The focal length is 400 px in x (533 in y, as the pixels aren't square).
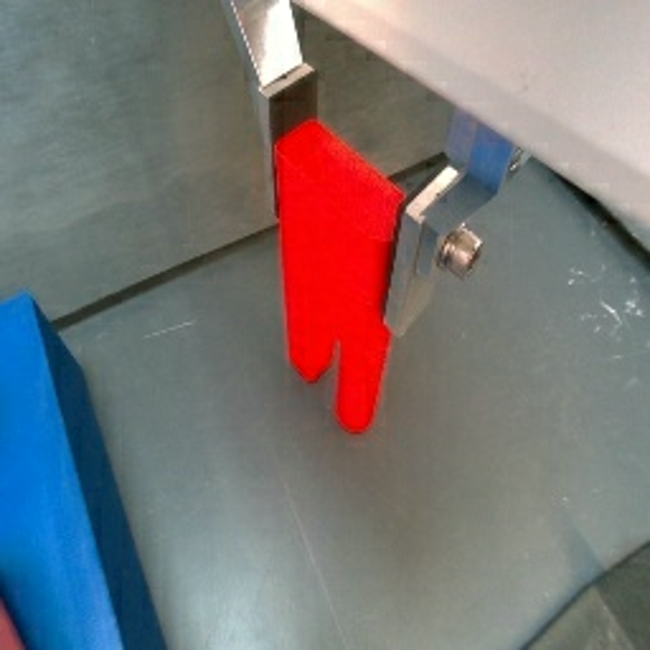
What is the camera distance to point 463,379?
0.705 feet

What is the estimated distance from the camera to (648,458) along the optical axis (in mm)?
196

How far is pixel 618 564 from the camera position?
0.159 metres

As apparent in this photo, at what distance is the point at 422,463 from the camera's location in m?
0.193

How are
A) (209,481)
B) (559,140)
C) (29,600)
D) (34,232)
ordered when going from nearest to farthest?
(559,140) → (29,600) → (209,481) → (34,232)

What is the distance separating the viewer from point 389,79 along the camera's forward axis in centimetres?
26.4

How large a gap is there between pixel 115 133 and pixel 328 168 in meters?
0.148

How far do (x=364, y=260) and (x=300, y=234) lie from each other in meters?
0.031

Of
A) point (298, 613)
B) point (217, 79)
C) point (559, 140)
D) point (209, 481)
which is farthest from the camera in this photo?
point (217, 79)

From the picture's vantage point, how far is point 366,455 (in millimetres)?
195

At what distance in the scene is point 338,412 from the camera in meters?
0.193

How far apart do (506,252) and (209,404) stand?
19.8 centimetres

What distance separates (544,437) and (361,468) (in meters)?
0.095

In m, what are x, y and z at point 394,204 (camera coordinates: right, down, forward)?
(0.024, -0.029, 0.126)

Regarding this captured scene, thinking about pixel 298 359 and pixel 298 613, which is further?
pixel 298 359

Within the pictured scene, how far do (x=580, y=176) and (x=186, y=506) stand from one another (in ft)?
0.581

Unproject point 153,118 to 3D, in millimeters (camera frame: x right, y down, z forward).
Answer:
(-93, -89, 223)

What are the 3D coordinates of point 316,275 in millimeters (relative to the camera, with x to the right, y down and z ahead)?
(0, -15, 149)

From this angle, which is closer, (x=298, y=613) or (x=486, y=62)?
(x=486, y=62)

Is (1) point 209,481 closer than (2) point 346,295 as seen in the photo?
No

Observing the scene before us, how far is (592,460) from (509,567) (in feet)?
0.210

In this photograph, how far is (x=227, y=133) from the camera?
238 mm

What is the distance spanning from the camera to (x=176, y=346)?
22.2 cm
